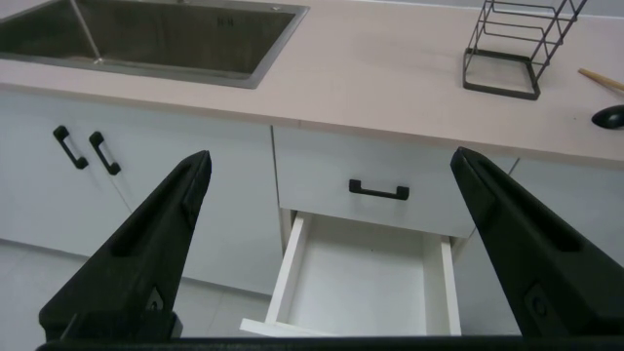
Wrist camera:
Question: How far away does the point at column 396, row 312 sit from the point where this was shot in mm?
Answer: 692 mm

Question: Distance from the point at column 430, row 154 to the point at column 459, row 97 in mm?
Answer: 122 mm

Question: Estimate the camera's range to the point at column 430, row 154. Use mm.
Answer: 492 mm

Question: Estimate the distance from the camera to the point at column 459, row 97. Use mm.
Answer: 530 mm

